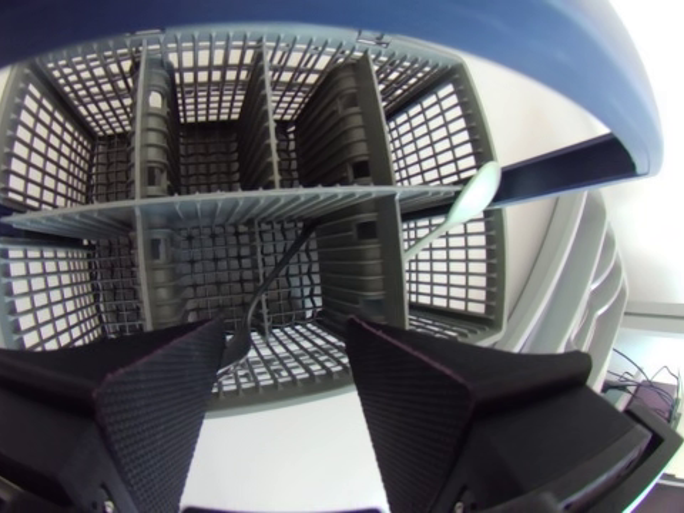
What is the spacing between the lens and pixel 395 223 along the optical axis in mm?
137

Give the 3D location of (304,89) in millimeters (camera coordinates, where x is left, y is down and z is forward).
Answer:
(19, -96, 168)

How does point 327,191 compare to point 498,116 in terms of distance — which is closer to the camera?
point 327,191

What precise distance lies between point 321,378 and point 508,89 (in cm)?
41.2

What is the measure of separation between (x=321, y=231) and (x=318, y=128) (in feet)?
0.204

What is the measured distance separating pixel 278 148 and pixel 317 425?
0.215 metres

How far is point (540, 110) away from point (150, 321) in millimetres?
519

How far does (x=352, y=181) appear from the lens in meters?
0.152

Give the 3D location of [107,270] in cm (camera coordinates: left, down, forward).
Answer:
(15.0, 1.1, 17.0)

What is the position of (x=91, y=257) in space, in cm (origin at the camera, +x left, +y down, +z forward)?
(15.7, 0.2, 16.2)

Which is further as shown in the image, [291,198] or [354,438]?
[354,438]

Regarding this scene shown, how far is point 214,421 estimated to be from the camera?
7.98 inches

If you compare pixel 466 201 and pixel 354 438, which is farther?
pixel 354 438

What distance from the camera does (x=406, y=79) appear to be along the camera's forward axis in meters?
0.161

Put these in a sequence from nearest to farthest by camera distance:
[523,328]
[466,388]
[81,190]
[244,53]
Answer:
[466,388] → [244,53] → [81,190] → [523,328]

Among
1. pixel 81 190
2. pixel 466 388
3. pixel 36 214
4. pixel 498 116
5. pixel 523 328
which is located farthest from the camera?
pixel 498 116

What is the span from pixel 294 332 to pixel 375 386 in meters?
0.113

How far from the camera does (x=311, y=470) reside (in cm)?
23.4

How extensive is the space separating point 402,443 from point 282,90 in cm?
17.8

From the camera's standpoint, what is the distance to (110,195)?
17.3cm

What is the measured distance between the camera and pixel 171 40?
0.326 ft

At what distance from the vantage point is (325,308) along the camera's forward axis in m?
0.213

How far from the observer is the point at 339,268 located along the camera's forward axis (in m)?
0.181
